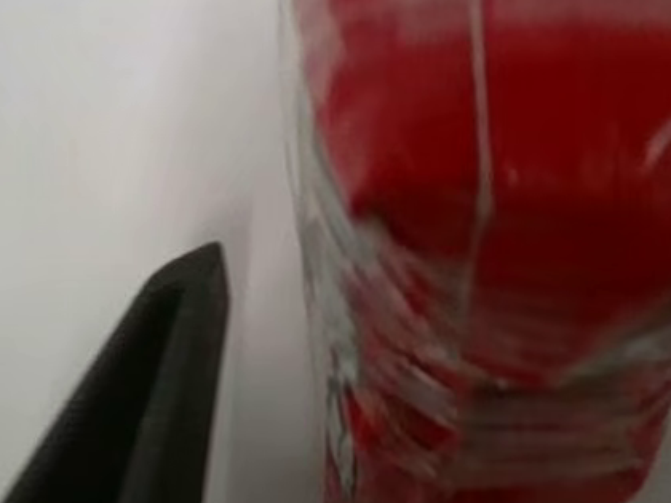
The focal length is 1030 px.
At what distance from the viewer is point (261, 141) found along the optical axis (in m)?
0.160

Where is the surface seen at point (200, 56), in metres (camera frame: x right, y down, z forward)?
(-0.021, -0.031, 0.168)

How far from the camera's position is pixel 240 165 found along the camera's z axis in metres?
0.158

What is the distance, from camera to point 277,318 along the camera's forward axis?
14.6cm

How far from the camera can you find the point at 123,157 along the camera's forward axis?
15.9 cm

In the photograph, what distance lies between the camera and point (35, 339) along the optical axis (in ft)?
0.476

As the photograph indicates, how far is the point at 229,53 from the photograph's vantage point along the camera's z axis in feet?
0.553

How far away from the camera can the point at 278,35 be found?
17.0cm

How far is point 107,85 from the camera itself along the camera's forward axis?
6.55 inches

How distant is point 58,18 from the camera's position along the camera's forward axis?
0.568 ft
